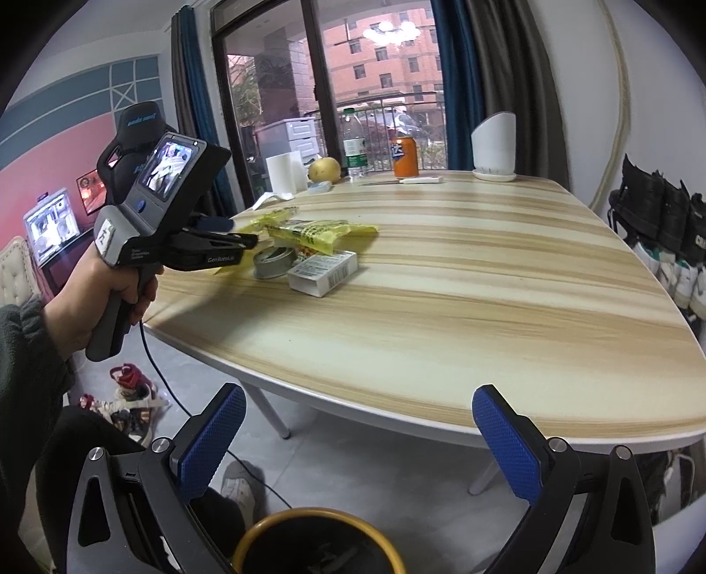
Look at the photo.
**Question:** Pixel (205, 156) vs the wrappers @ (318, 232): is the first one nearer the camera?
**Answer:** yep

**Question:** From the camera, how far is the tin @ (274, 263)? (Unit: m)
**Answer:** 0.264

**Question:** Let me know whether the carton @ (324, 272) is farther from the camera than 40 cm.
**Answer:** nope

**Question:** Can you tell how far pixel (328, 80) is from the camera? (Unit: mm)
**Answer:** 1281

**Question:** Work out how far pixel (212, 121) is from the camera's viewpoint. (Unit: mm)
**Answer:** 1573

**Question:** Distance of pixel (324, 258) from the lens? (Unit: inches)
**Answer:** 9.7

